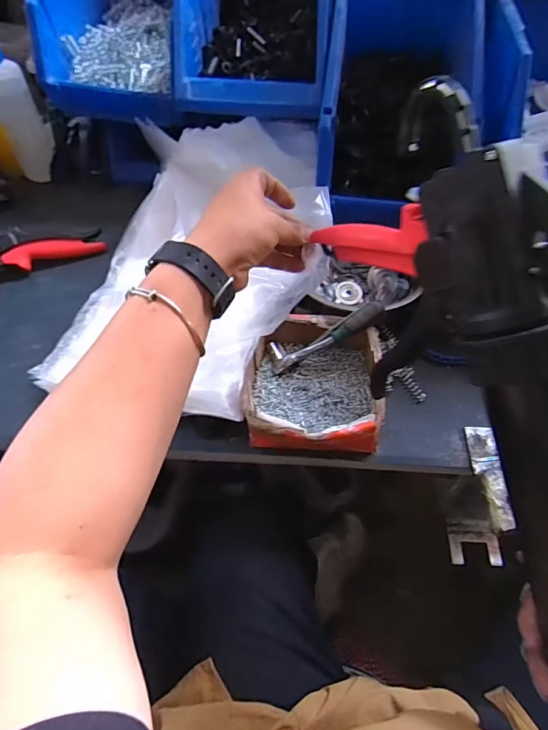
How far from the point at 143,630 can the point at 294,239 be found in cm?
71.6

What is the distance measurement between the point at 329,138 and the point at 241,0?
35.4 cm

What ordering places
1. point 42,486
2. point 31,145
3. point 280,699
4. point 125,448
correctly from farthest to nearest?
point 31,145
point 280,699
point 125,448
point 42,486

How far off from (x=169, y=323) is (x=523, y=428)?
229 mm

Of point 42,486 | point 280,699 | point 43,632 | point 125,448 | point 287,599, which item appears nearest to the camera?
point 43,632

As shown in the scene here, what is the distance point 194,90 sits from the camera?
1.872 feet

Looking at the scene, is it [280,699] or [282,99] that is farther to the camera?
[282,99]

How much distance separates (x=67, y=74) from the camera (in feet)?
2.135

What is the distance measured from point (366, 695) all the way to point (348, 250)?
429mm

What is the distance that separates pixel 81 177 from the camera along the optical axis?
0.797m

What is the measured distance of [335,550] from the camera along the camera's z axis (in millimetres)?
898

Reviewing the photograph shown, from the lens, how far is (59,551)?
0.777 feet

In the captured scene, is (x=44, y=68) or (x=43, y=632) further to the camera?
(x=44, y=68)

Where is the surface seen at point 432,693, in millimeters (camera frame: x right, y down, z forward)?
(164, 338, 411)

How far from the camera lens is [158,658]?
2.380 ft

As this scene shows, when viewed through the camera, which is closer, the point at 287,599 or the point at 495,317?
the point at 495,317

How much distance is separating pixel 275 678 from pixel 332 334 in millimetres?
387

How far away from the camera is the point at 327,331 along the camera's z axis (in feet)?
1.672

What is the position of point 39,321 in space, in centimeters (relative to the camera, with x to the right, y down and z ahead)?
(-31.7, -5.8, 62.2)

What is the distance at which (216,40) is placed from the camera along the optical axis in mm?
639

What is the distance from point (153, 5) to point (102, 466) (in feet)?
2.643

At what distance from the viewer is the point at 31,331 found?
2.009 ft

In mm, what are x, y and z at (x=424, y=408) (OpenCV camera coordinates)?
(188, 53, 507)
